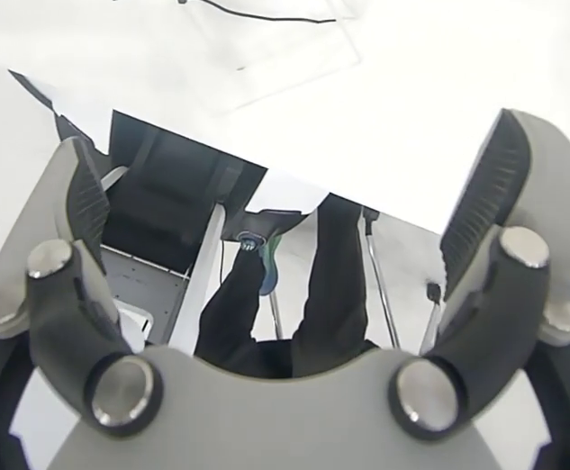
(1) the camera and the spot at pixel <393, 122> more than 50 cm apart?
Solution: No
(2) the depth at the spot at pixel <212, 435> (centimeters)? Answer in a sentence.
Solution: The distance between the lens and the spot at pixel <212, 435> is 6.6 cm.
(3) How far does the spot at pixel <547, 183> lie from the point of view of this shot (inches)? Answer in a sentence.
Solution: The distance between the lens and the spot at pixel <547, 183> is 3.3 in.
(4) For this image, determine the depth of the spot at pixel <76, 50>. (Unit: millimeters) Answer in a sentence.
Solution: The spot at pixel <76, 50> is at a depth of 245 mm.
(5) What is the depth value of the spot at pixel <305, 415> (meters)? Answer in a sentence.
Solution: The range from the camera to the spot at pixel <305, 415> is 0.068 m.
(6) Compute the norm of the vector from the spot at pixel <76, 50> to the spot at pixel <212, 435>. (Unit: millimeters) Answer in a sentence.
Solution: A straight line from the spot at pixel <76, 50> to the spot at pixel <212, 435> would be 266 mm long.
